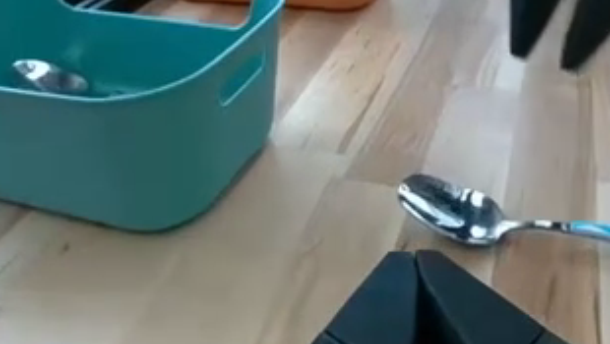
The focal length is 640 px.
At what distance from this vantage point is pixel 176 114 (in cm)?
26.0

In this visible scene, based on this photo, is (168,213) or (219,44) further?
(219,44)

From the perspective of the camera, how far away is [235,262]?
0.28m

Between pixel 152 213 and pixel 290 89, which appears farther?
pixel 290 89

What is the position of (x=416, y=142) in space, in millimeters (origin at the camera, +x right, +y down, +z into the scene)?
(63, -17, 354)

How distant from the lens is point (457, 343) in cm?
7.5

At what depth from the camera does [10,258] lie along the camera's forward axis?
0.30m

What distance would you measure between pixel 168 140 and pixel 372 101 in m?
0.17

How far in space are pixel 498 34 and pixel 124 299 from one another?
0.34 m

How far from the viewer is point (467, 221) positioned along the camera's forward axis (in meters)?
0.28

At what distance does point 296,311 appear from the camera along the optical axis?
0.846ft

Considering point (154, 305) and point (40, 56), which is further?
point (40, 56)

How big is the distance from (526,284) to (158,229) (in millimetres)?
165

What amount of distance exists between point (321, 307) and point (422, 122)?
154 millimetres

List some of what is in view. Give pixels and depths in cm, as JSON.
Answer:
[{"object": "blue-and-white striped handle", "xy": [593, 229], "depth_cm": 27.3}]

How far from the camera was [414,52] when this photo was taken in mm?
452

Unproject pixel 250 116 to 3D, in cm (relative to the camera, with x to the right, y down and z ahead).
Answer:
(-2.6, -2.7, 32.2)

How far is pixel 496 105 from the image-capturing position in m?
0.38
